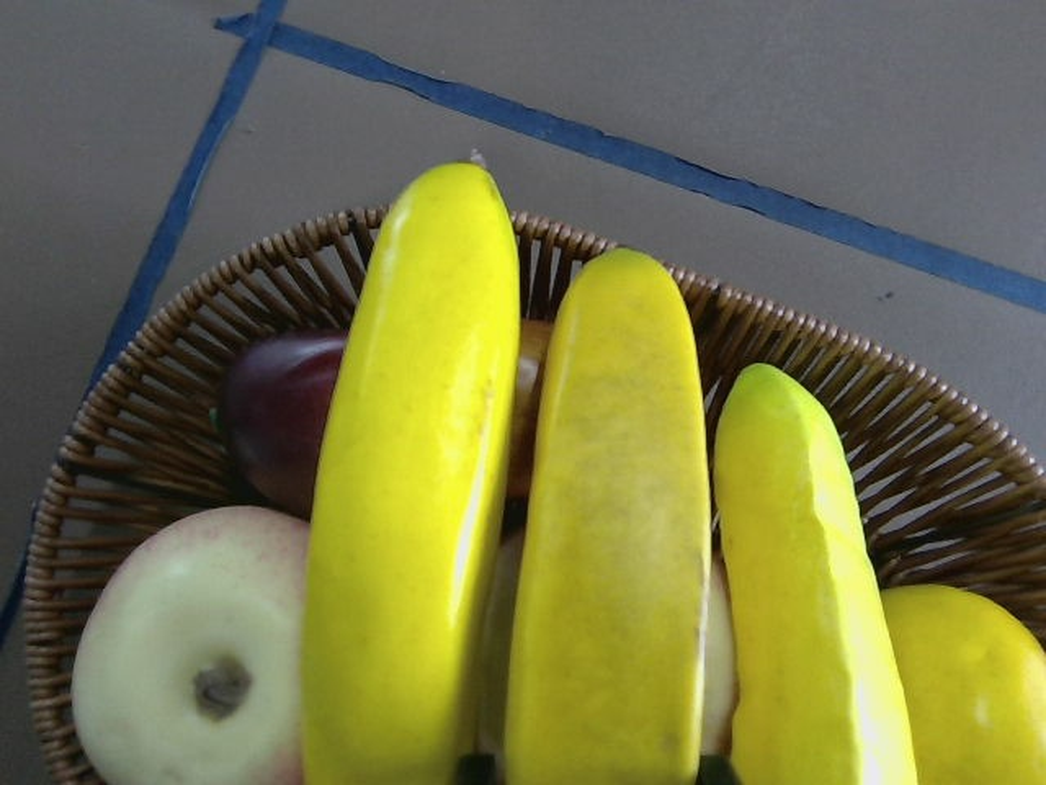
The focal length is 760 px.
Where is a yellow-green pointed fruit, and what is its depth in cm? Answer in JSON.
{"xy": [608, 633], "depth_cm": 12.6}
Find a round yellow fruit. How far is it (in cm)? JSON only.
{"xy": [971, 663], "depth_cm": 17.6}
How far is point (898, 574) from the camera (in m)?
0.235
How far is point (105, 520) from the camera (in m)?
0.230
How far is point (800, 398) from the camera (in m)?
0.198
